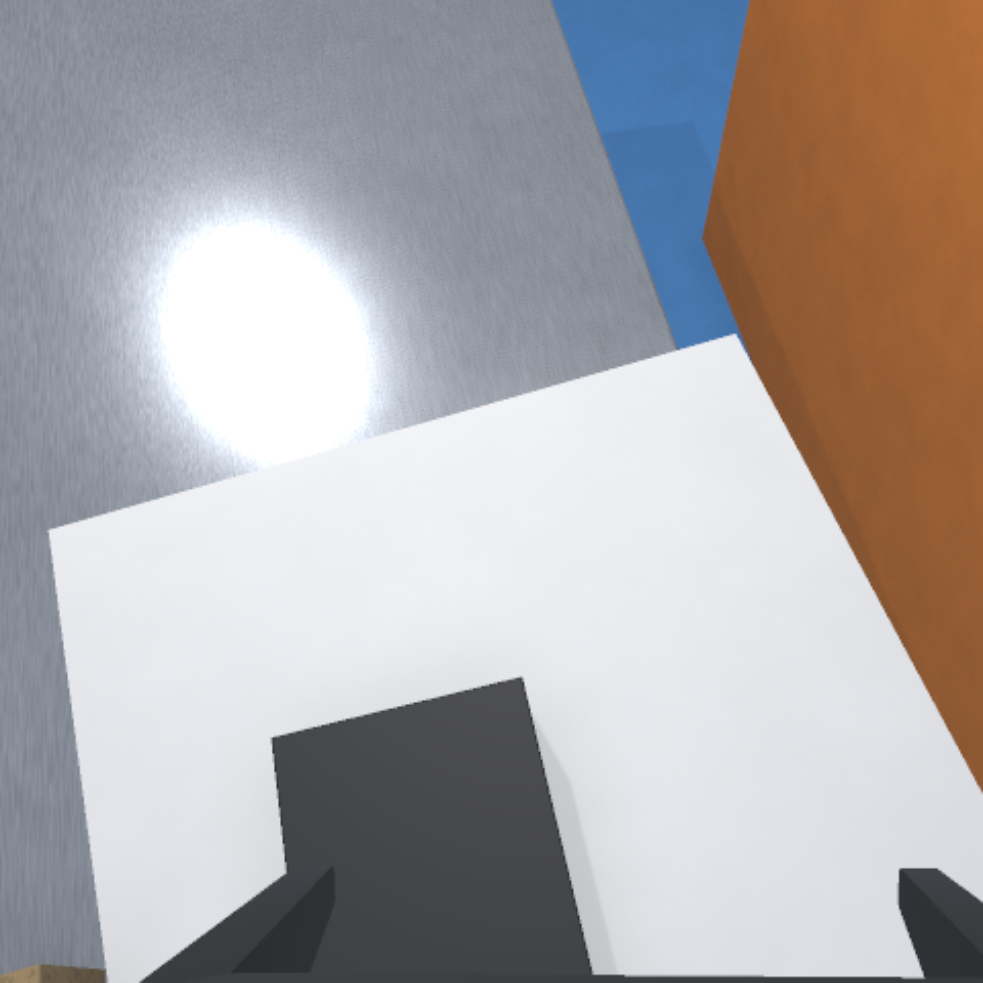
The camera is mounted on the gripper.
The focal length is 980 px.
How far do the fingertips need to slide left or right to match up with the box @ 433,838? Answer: left 6.8 centimetres
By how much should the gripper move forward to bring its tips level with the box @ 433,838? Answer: 18.1 centimetres
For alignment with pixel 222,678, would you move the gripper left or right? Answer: left
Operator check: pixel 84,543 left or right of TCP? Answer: left
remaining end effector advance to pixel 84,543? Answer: 27.7 centimetres
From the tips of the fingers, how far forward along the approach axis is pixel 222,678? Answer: 24.4 centimetres
